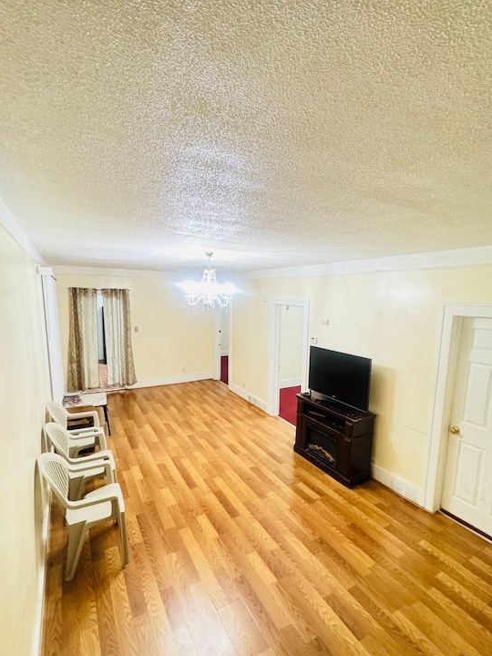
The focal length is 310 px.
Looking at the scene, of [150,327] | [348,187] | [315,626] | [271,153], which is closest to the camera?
[271,153]

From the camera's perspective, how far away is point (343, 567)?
7.61 ft

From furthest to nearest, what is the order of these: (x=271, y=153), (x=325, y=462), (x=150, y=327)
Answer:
1. (x=150, y=327)
2. (x=325, y=462)
3. (x=271, y=153)

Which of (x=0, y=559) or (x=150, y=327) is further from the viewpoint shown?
(x=150, y=327)

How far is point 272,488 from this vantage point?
10.7 ft

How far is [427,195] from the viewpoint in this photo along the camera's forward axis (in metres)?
1.39

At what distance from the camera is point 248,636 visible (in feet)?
6.00

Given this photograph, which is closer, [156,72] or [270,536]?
[156,72]

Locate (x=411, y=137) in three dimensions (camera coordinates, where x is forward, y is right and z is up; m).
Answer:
(0.91, 0.47, 0.54)

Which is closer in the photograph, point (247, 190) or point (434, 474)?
point (247, 190)

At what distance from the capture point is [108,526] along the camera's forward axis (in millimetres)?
2738

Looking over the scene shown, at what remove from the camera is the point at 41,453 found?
107 inches

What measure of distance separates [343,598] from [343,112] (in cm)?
273

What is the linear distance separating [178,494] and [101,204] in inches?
109

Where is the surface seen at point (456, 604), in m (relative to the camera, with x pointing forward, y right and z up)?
(2.06, 1.42, -1.87)

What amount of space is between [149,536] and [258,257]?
297 cm

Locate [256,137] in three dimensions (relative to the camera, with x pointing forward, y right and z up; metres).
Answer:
(0.93, 0.03, 0.55)

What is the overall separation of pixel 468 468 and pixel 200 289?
3.48 m

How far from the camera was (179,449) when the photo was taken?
4.06 meters

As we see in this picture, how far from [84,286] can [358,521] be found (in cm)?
575

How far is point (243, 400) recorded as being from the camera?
5959 millimetres

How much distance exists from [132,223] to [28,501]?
5.95ft

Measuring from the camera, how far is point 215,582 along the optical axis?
218cm
